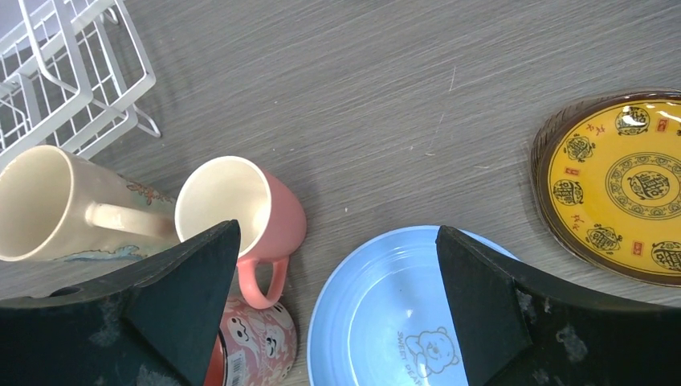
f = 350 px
Judging by eye, point <466, 284> is 11.5 cm from the camera.
In camera coordinates, point <56, 65> has a depth of 45.7 cm.
The z-distance from the camera to point <458, 141> is 32.5 cm.
Looking through the camera, point <566, 145> is about 28.9 cm away.
